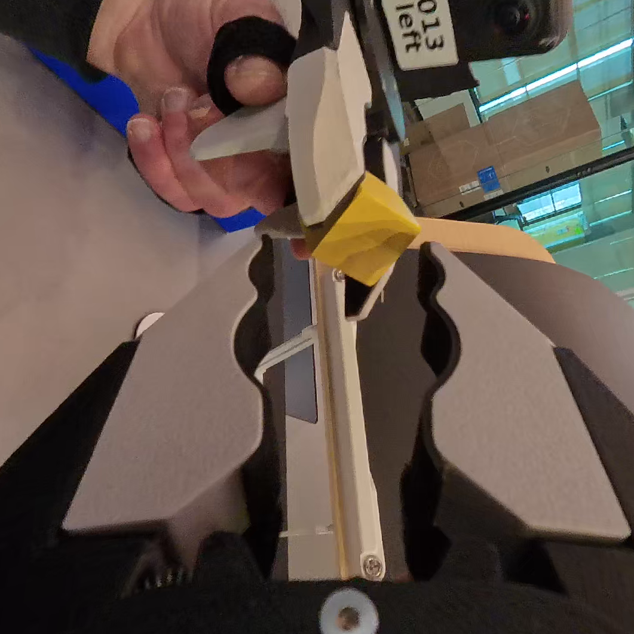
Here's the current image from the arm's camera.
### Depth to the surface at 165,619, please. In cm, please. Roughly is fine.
5 cm.

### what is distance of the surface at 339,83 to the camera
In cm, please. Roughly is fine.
14 cm.

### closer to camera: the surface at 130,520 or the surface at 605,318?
The surface at 130,520.

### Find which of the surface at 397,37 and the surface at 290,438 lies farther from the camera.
The surface at 290,438.

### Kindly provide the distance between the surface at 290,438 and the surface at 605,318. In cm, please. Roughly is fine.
36 cm.

